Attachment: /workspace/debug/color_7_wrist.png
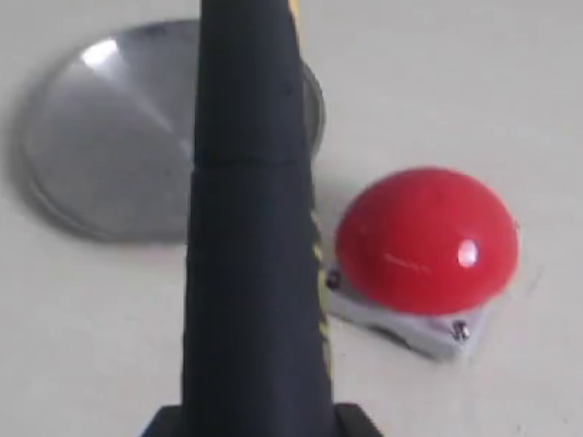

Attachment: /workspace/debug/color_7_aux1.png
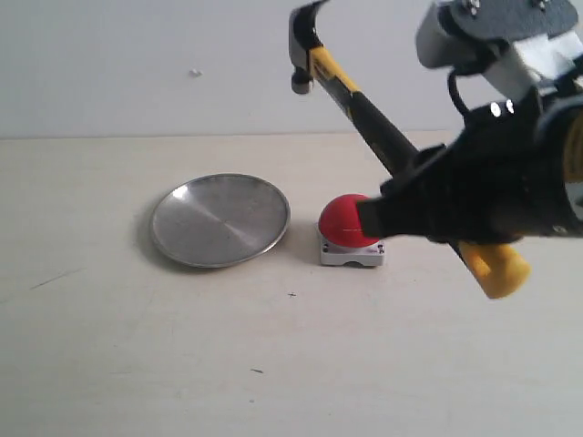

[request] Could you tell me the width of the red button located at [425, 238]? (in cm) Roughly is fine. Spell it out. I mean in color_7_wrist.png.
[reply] Nine centimetres.
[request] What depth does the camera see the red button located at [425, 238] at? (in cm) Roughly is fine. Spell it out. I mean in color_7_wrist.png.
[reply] Thirty-four centimetres.
